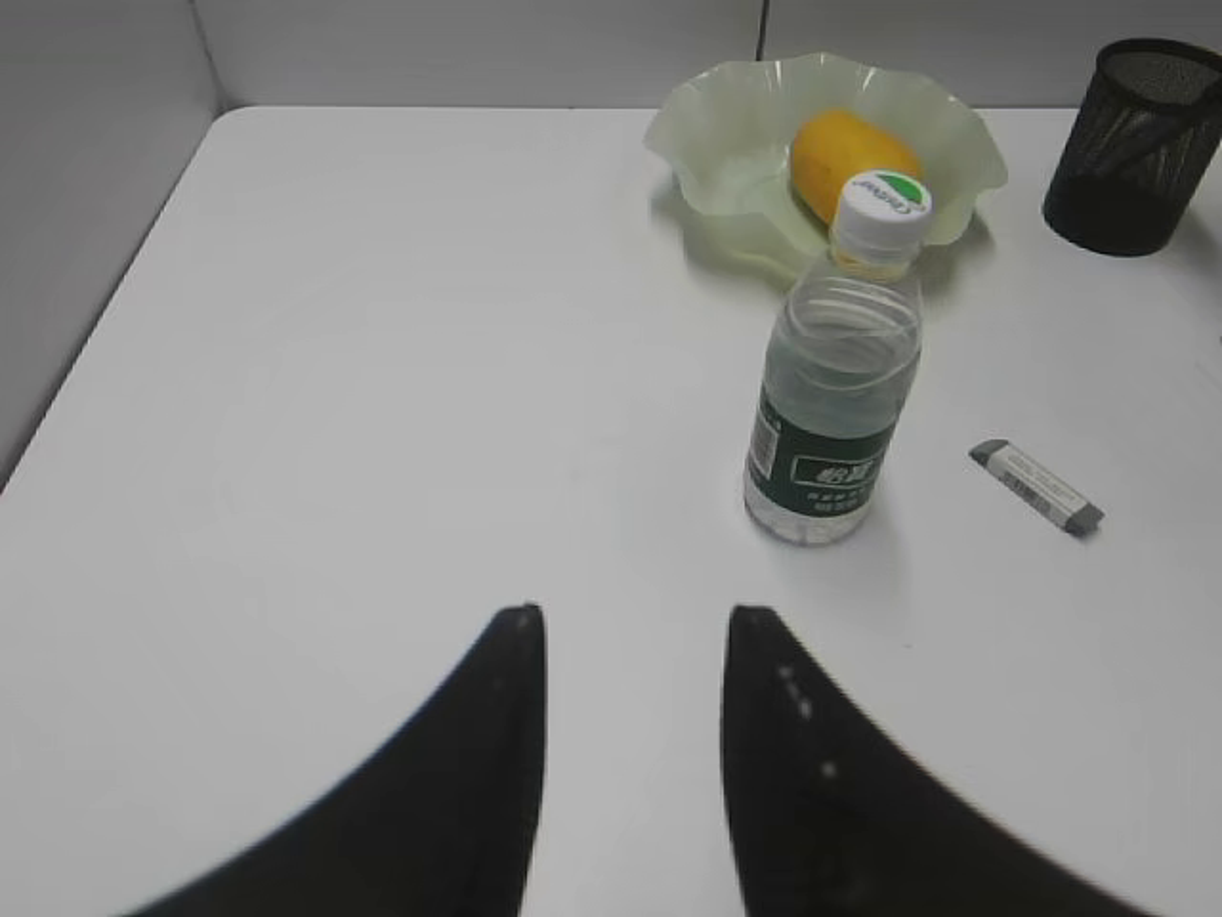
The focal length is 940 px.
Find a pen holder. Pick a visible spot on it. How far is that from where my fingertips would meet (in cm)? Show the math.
Where the fingertips would meet: at (632, 701), depth ~ 12.0 cm
Pen holder: at (1133, 149), depth ~ 52.3 cm
Ahead = object depth - fingertip depth = 52.3 - 12.0 = 40.3 cm
Right of the fingertips ~ 28.5 cm
Down from the fingertips ~ -18.7 cm
Distance = sqrt(ahead**2 + right**2 + down**2) = sqrt(40.3**2 + 28.5**2 + (-18.7)**2) = 52.8 cm
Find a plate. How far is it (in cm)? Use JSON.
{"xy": [716, 132], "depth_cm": 61.0}
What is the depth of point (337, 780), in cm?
34.3
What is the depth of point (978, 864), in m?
0.067
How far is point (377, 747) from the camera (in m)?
0.351
